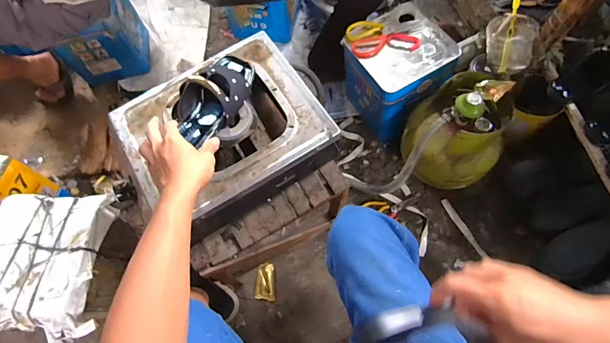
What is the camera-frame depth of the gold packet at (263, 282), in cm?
95.4
